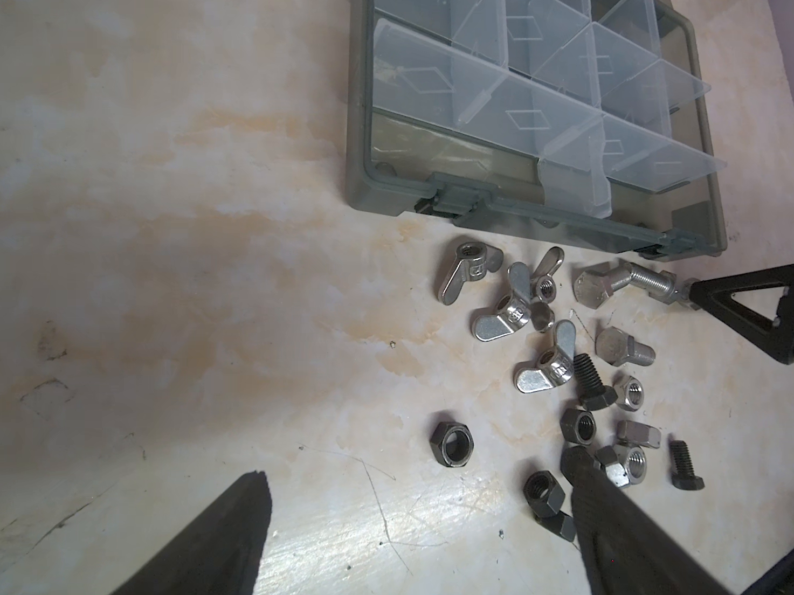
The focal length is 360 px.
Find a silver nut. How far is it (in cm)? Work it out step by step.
Location: (629, 454)
Edges: (624, 444), (643, 479)
Apparent size = √((643 - 624)² + (479 - 444)²) = 40 px
Real size ≈ 2.8 cm
Depth = focal length · real size / apparent size = 360 · 2.8 / 40 = 25.2 cm
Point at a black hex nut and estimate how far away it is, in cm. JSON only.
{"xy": [575, 422], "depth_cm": 23.3}
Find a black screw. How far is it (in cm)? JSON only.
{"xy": [687, 481], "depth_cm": 27.4}
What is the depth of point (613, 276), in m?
0.27
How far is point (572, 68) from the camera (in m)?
0.24
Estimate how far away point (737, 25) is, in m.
0.50
